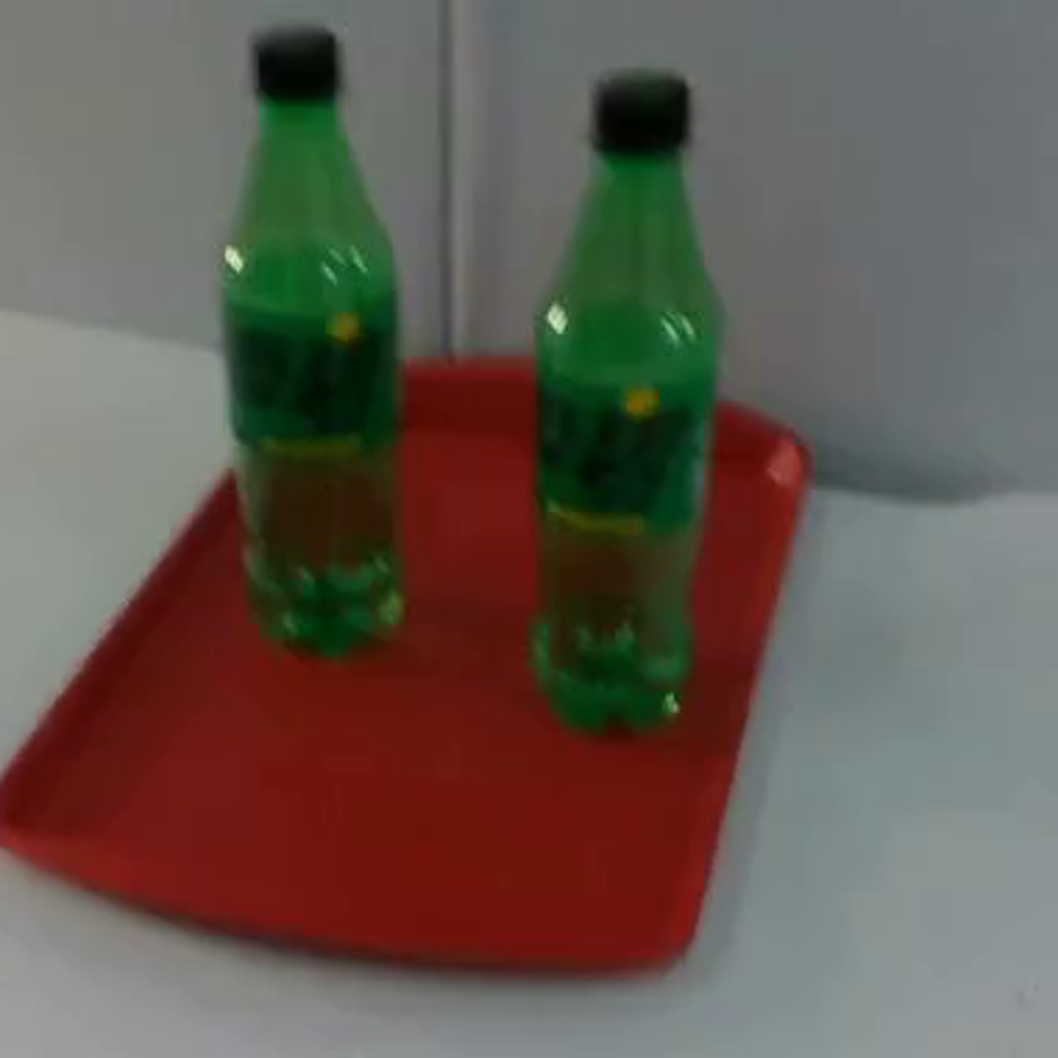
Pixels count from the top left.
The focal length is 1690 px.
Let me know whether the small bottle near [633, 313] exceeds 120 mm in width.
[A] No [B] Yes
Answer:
[A]
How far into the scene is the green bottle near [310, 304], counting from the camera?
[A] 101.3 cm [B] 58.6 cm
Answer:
[B]
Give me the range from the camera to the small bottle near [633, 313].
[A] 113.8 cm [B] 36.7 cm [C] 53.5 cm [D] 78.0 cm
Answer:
[C]
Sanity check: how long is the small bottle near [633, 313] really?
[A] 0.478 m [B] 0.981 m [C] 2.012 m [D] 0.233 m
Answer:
[D]
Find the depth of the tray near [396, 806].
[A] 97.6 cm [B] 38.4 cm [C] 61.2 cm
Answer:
[C]
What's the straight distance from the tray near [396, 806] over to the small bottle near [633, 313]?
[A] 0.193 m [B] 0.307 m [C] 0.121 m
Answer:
[A]
